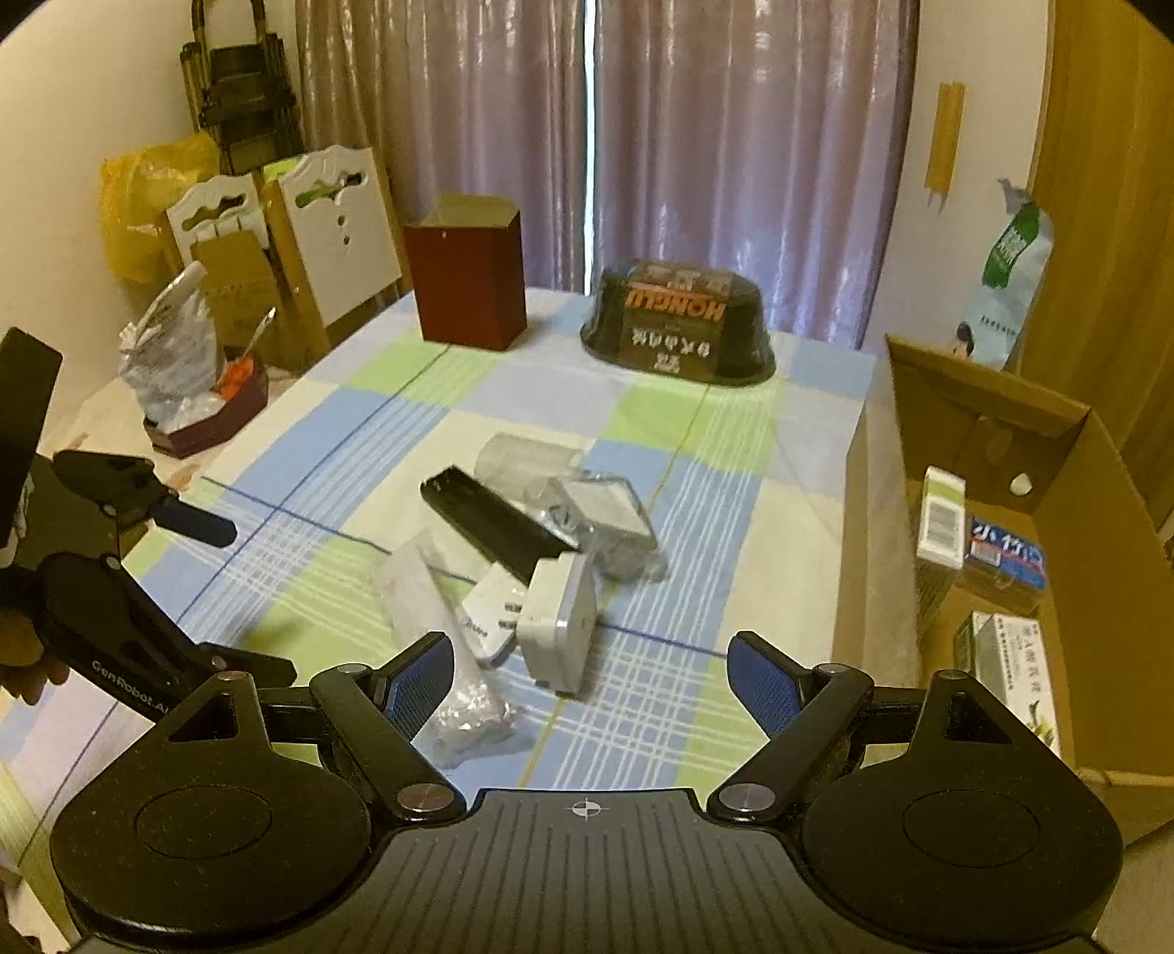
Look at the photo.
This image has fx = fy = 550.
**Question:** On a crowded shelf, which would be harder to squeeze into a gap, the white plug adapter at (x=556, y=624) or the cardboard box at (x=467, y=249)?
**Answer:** The cardboard box

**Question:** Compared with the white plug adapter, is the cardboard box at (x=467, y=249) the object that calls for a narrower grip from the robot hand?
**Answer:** No

